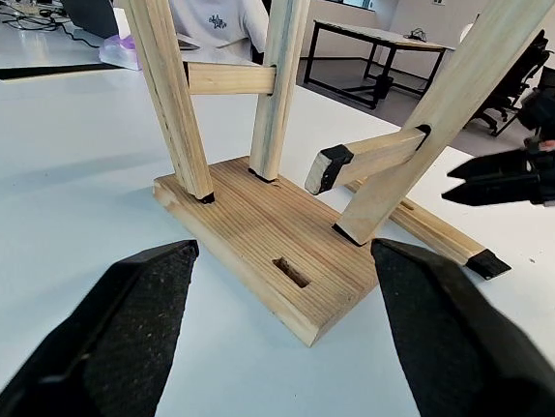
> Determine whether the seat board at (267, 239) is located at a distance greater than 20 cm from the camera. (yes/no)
yes
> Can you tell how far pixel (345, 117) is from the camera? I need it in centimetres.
about 68.6 cm
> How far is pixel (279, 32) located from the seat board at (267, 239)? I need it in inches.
about 7.2 in
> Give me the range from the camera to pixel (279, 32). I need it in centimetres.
about 26.9 cm
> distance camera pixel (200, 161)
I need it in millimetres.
about 266 mm
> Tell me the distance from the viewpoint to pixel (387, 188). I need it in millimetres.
about 262 mm
